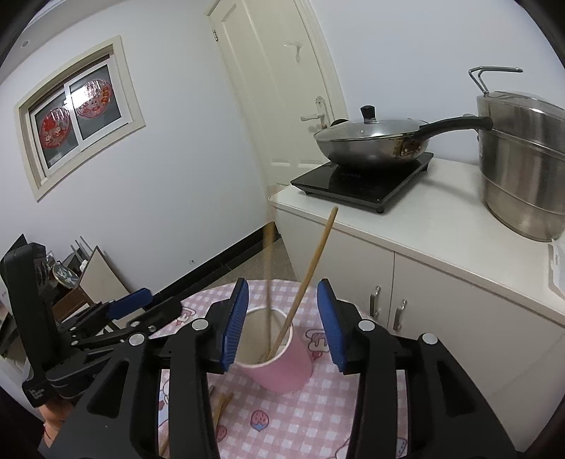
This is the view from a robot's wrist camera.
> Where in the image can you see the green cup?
No green cup in view, so I can't say.
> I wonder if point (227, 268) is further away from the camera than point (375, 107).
yep
